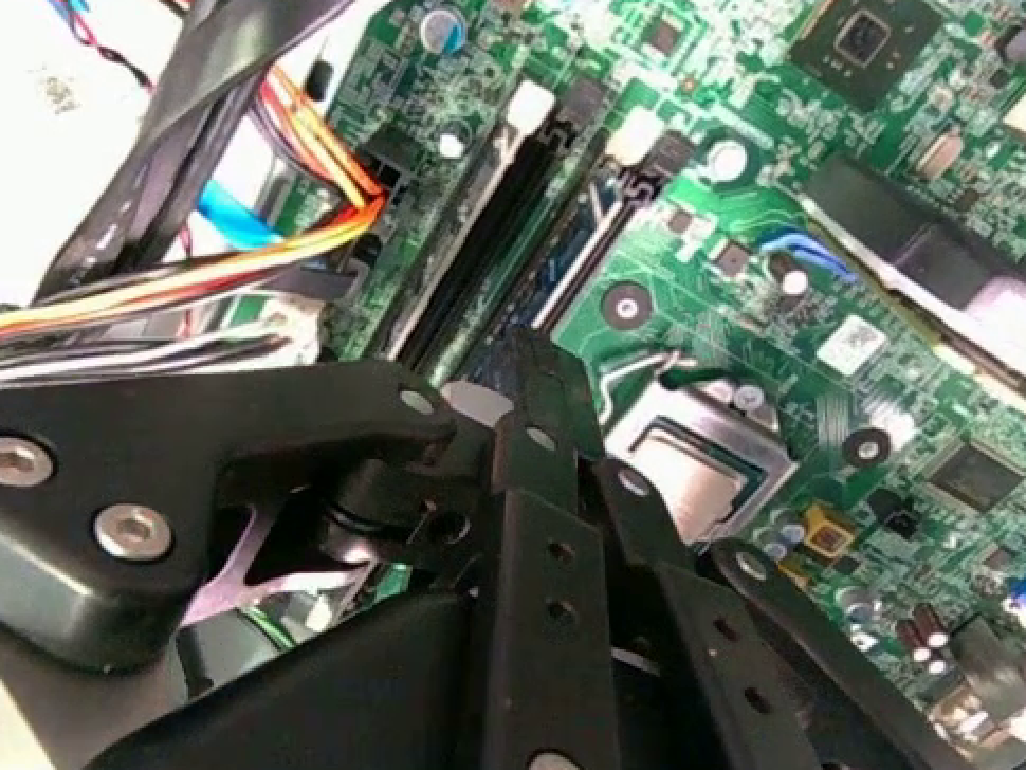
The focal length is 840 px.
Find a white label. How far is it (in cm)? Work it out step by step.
Location: (857, 341)
Endpoints: (832, 365), (871, 326)
Apparent size = sqrt((871 - 832)^2 + (365 - 326)^2) = 55 px
Physical size: about 1.2 cm
Distance = focal length * physical size / apparent size = 840 * 1.2 / 55 = 18.3 cm
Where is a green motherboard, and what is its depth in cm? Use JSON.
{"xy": [785, 51], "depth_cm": 16.7}
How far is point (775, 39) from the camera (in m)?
0.166
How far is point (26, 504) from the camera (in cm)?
7.1
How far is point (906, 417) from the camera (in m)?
0.208
